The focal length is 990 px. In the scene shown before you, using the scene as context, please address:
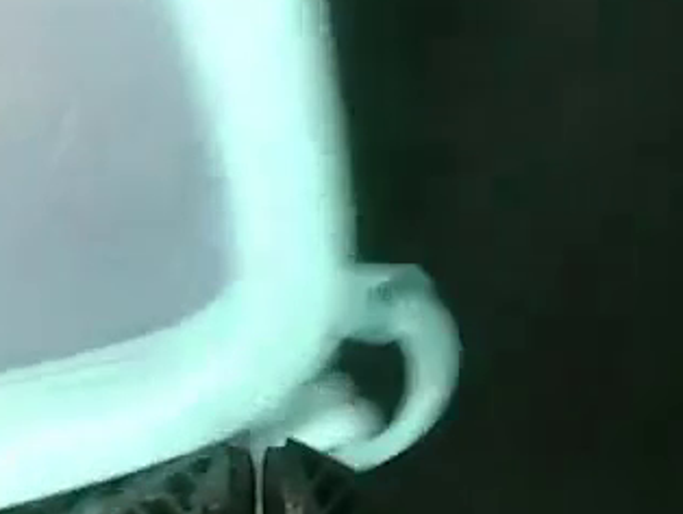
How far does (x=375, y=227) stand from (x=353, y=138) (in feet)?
0.046

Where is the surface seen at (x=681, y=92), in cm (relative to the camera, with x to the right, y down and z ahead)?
(5.0, -2.4, 14.9)

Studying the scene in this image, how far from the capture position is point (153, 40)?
148 millimetres

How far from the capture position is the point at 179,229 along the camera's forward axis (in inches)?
6.06

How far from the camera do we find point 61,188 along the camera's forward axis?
153 mm

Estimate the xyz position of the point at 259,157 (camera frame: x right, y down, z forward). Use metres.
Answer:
(-0.011, -0.013, 0.129)

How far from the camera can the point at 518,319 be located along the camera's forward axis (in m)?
0.155

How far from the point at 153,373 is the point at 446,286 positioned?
0.047 m

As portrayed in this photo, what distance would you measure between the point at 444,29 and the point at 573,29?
19 millimetres

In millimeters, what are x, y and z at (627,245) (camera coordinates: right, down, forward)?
(44, -2, 152)

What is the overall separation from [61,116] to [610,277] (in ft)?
0.285

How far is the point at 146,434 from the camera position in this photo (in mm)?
137

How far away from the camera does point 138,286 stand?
0.156 m

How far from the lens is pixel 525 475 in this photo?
0.160 meters

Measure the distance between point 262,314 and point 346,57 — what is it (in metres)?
0.041

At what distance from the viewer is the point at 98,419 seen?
0.138m

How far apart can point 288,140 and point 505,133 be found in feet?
0.124

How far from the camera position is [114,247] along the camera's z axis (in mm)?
155
